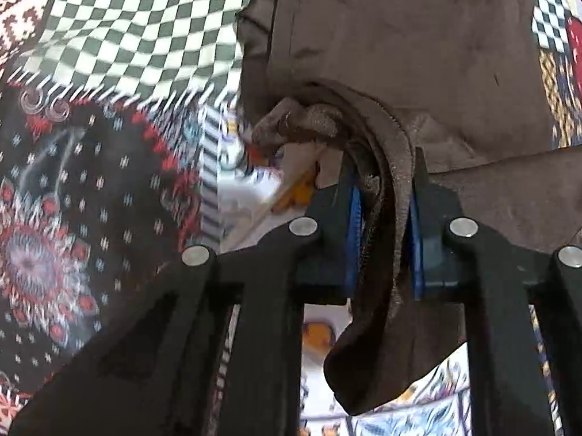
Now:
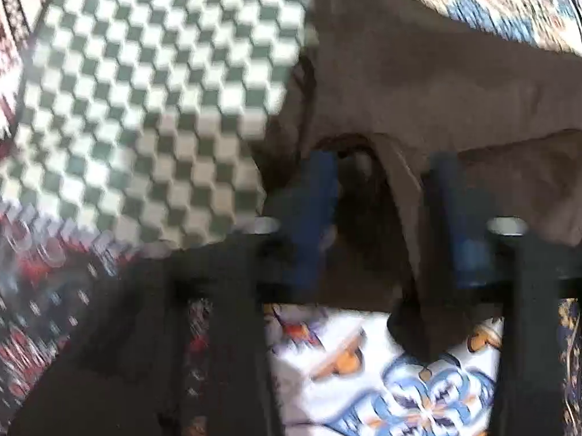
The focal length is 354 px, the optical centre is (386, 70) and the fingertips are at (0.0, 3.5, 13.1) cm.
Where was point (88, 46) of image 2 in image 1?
out of view
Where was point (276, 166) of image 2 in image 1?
[250, 24]
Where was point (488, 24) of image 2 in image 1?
out of view
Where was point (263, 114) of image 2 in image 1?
out of view
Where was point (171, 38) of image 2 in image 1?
out of view
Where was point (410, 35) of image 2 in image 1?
out of view
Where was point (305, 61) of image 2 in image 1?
out of view
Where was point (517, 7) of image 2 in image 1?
out of view
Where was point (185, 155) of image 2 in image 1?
[180, 34]
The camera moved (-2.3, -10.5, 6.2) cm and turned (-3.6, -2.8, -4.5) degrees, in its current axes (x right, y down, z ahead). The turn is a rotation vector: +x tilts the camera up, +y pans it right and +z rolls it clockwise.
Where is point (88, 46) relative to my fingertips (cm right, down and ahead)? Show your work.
Match in image 1: out of view, so can't triangulate
Depth ≈ 18.1 cm
Right of the camera ≈ -20.8 cm
Down from the camera ≈ -1.6 cm
From the fingertips = (right, down, depth) − fingertips = (-20.8, -1.6, 18.1) − (0.0, 3.5, 13.1) = (-20.8, -5.1, 5.0) cm
Is that point where the fingertips would close? no
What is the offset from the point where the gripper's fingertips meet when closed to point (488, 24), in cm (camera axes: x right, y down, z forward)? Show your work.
Match in image 1: out of view, so can't triangulate
Depth ≈ 25.8 cm
Right of the camera ≈ 7.7 cm
Down from the camera ≈ -3.4 cm
From the fingertips = (right, down, depth) − fingertips = (7.7, -3.4, 25.8) − (0.0, 3.5, 13.1) = (7.7, -6.9, 12.7) cm
Is that point where the fingertips would close? no
